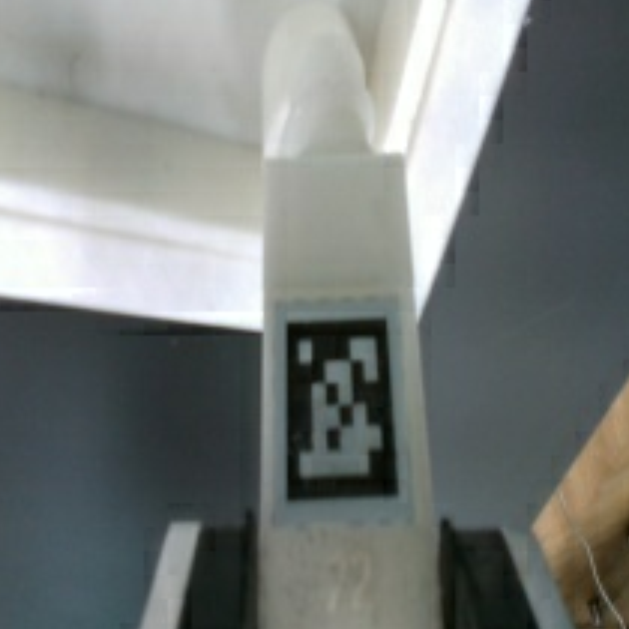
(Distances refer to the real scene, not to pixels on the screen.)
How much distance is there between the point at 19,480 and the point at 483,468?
0.843 feet

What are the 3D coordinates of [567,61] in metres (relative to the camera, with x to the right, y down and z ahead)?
(0.090, -0.051, 0.169)

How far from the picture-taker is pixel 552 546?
6.626ft

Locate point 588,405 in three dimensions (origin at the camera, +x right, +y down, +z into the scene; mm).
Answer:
(154, 29, 266)

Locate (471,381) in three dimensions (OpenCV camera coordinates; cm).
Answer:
(8.2, 2.0, 24.6)

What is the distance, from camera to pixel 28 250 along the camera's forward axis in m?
0.145

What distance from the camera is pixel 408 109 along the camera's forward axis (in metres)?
0.138

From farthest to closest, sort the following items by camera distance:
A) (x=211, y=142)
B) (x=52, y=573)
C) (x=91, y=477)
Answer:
(x=52, y=573) → (x=91, y=477) → (x=211, y=142)

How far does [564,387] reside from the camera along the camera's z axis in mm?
256

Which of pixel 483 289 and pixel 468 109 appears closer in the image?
pixel 468 109

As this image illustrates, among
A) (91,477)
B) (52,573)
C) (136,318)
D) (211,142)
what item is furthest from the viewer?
(52,573)

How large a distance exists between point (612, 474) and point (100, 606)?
1998 millimetres

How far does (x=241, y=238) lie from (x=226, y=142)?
24mm

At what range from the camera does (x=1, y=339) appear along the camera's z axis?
201mm

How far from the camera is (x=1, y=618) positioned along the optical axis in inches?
12.17

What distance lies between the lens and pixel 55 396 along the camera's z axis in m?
0.220

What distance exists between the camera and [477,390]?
0.821 ft

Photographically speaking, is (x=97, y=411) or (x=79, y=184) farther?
(x=97, y=411)

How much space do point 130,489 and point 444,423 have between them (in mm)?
173

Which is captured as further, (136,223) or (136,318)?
(136,318)

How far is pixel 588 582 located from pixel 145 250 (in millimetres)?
2562

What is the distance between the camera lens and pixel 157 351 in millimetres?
213

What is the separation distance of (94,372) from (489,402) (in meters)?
0.198
